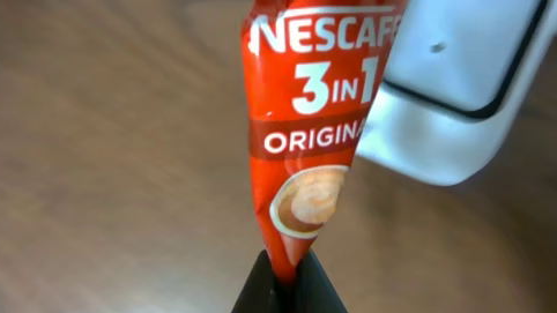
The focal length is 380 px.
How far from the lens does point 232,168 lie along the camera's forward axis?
262mm

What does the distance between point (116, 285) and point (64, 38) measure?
19.4cm

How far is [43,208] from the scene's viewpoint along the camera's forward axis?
0.26 m

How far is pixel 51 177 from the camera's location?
26.7cm

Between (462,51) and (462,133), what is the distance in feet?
0.14

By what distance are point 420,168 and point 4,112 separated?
0.976 feet

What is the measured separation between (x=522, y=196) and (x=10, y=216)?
1.151 ft

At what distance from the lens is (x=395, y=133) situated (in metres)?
0.20

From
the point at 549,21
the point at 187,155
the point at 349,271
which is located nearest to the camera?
the point at 549,21

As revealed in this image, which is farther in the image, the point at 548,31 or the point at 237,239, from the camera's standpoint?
the point at 237,239

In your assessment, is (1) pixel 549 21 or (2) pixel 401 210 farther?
(2) pixel 401 210

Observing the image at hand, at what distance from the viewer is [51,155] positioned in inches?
10.67

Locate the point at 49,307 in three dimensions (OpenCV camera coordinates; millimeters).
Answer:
(-151, 99, 248)

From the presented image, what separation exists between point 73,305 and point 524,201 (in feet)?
1.00

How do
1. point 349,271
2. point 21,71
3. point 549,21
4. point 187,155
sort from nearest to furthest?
1. point 549,21
2. point 349,271
3. point 187,155
4. point 21,71

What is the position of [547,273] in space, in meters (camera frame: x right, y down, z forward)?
(0.170, 0.074, 0.238)

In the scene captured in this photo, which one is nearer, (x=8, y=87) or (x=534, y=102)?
(x=534, y=102)

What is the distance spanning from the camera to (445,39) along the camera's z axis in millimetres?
190

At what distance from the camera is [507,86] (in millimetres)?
185

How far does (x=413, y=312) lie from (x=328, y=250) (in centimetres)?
6.4

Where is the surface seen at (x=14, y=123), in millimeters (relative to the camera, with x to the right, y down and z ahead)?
(-198, -25, 278)

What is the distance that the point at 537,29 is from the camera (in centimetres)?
18.0

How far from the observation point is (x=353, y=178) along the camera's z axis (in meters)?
0.26
